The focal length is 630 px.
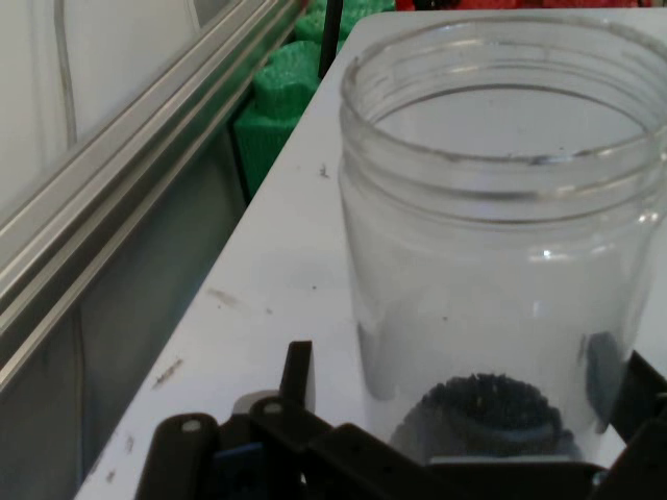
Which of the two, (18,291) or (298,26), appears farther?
(298,26)

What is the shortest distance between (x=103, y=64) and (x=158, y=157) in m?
0.12

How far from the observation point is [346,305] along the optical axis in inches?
13.08

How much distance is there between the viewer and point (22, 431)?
514 mm

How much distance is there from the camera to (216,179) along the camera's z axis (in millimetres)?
805

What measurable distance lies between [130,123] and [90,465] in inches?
12.69

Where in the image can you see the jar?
(500, 261)

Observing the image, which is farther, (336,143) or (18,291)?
(336,143)

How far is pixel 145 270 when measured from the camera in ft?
2.19

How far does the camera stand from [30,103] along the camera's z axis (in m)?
0.50

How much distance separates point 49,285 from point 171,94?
0.787 ft

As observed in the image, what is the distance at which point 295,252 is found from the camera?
0.37 metres

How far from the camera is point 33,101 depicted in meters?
0.51

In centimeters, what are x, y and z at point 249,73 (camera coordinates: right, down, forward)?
(-9.3, -19.7, 70.2)

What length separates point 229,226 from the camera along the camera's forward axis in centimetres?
86.4

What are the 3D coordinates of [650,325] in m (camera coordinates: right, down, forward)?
(0.149, 0.035, 0.298)

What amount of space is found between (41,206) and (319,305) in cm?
24.2

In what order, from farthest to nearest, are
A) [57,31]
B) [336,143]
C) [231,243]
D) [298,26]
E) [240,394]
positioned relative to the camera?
[298,26] → [57,31] → [336,143] → [231,243] → [240,394]
